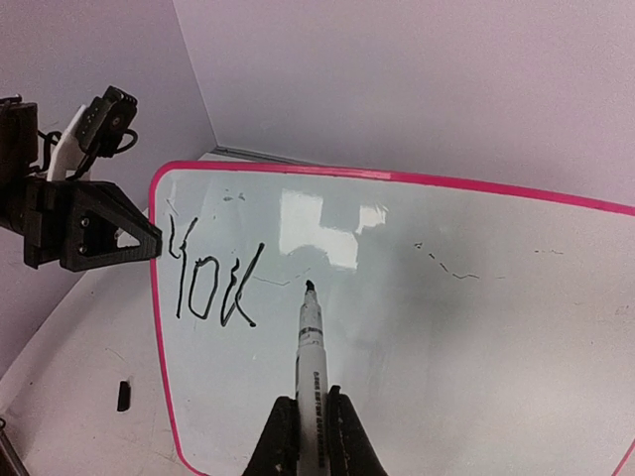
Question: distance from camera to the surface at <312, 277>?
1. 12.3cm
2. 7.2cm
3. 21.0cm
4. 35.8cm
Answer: 3. 21.0cm

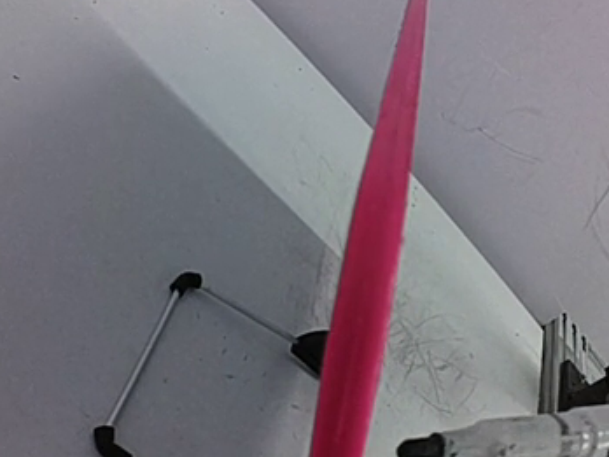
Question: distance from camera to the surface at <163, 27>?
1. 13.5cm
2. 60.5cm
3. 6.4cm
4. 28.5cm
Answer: 2. 60.5cm

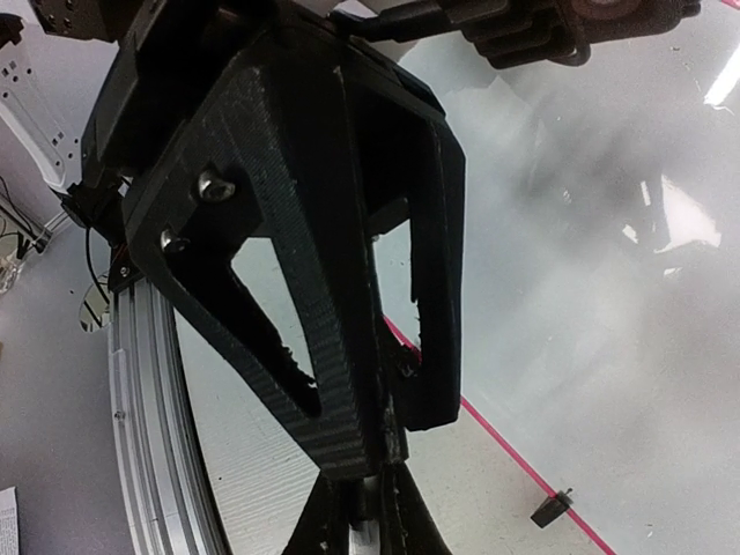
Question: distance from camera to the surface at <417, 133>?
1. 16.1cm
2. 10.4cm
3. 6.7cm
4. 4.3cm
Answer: 2. 10.4cm

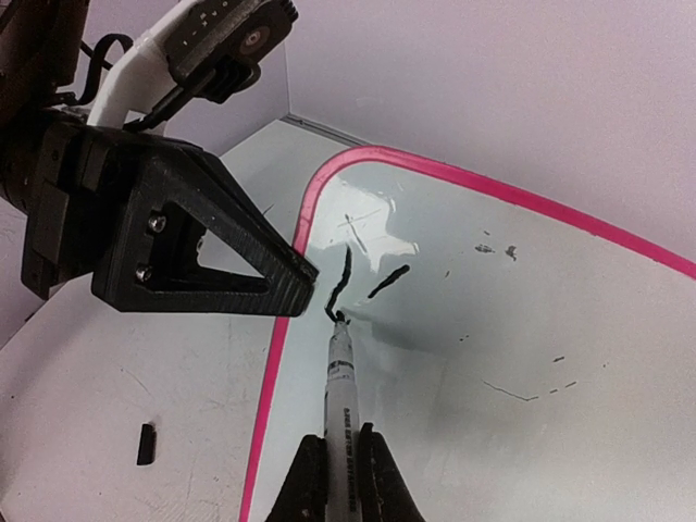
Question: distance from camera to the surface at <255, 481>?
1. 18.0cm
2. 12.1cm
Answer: 1. 18.0cm

